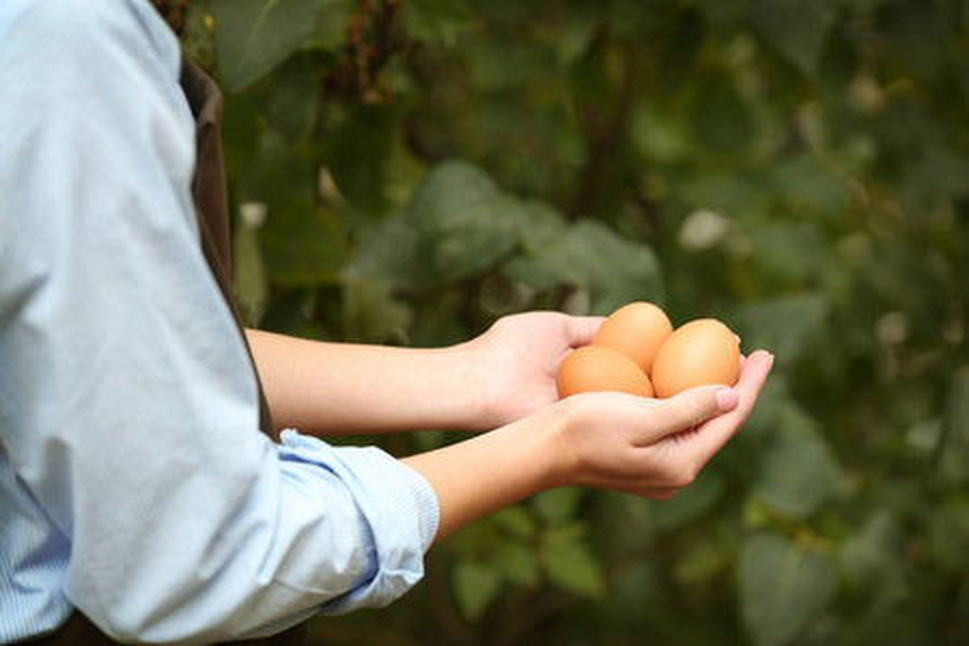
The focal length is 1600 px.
Q1. I'd like to know which is nearer the camera: the brown egg located at 599,373 or the leaf located at 593,268. Answer in a sentence.
A1. Pretty sure it's the brown egg.

Q2. Tell me if the point at 576,263 is farther away than the point at 132,166. Yes or no?
A2. yes

Q3. Estimate depth: the point at 231,44. Give it in cm. Tell me briefly.
A3. 98.9 centimeters or so.

